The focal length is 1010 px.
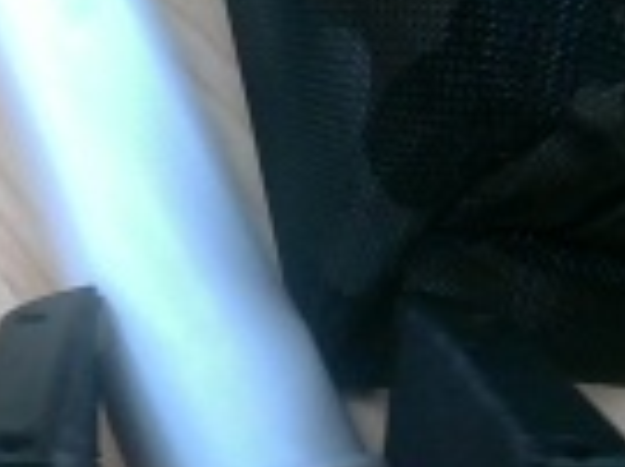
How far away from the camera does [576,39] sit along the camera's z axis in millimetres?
84

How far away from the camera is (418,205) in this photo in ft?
0.276

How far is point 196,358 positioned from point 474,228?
0.028 metres

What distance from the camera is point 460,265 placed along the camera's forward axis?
0.298 ft

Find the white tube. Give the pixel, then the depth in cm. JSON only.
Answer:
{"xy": [155, 298], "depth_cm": 9.6}

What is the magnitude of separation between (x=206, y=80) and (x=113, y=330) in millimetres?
60

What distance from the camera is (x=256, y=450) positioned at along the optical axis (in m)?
0.090

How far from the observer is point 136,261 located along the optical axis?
0.097 meters

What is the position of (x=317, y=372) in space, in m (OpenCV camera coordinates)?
(0.000, 0.013, 0.098)

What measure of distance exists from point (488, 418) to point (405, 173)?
0.023 meters

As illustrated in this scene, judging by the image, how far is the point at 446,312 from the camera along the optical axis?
0.300 ft

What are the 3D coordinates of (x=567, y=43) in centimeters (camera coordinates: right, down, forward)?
(1.9, -1.4, 8.4)

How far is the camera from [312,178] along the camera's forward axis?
0.092 m

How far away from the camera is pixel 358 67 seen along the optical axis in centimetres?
8.4

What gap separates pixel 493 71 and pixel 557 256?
16mm
